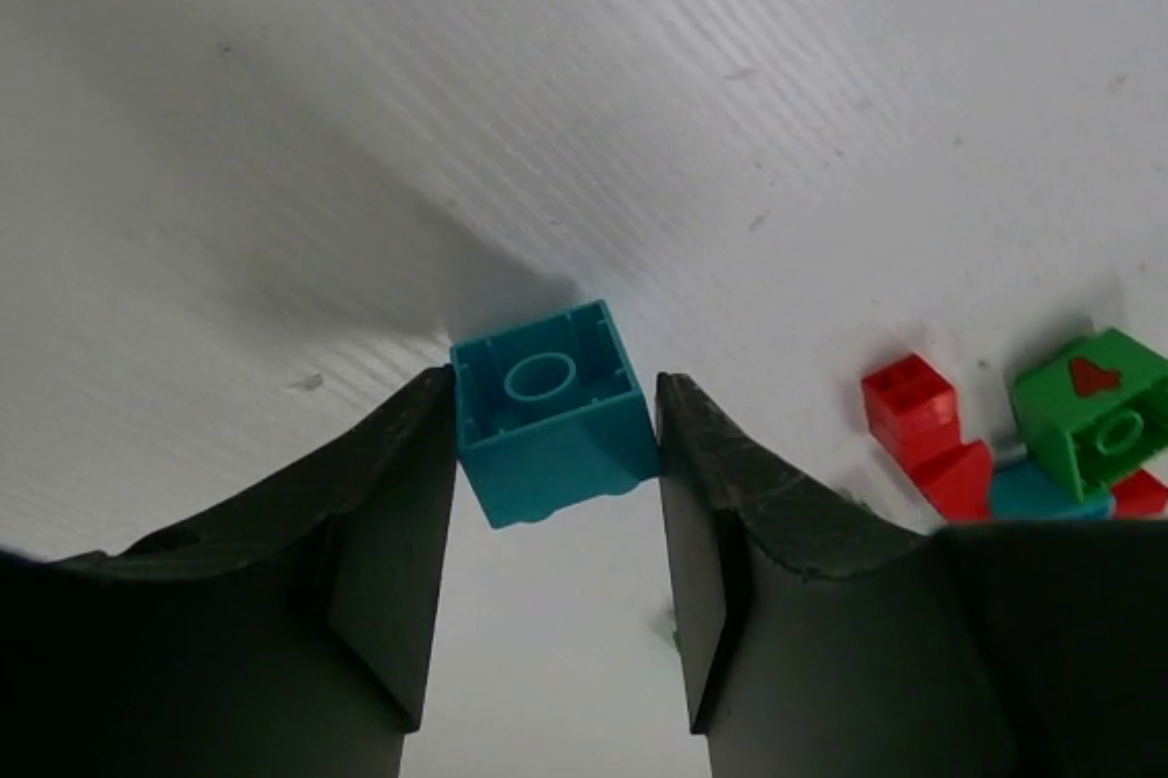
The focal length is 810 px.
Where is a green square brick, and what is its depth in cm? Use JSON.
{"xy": [1096, 411], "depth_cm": 19.4}
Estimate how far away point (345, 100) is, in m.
0.132
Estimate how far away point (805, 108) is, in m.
0.156
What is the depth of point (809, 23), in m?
0.148
